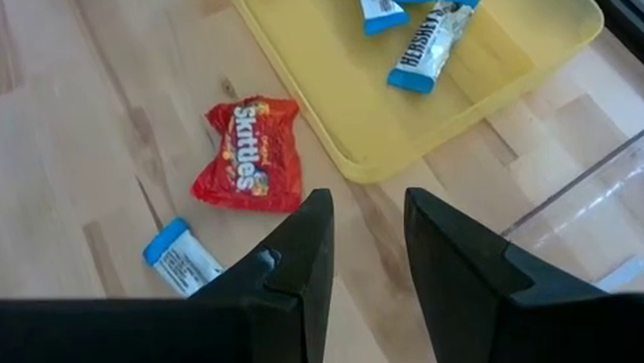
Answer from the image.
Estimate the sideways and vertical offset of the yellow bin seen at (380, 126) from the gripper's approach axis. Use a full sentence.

Move the gripper 1.9 centimetres to the right and 4.3 centimetres down.

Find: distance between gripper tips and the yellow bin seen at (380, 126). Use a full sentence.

Right now, the yellow bin seen at (380, 126) is 19.6 centimetres from the gripper tips.

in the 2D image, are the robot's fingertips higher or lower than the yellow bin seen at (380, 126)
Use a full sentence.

In the 2D image, the robot's fingertips appear lower than the yellow bin seen at (380, 126).

